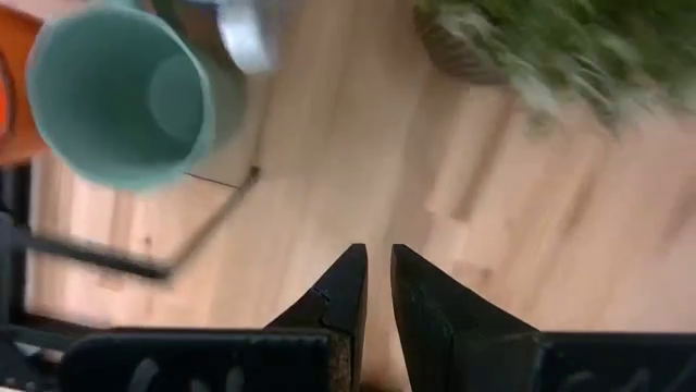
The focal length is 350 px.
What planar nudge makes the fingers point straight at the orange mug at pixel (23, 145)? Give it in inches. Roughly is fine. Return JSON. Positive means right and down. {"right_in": -7, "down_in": -1}
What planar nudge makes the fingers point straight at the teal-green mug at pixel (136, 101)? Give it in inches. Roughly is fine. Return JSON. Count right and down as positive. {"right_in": -6, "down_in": -1}
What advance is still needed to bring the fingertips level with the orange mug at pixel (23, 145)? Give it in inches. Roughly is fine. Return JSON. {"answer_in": 3}
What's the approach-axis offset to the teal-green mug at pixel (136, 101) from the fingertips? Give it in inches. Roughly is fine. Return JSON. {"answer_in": 6}
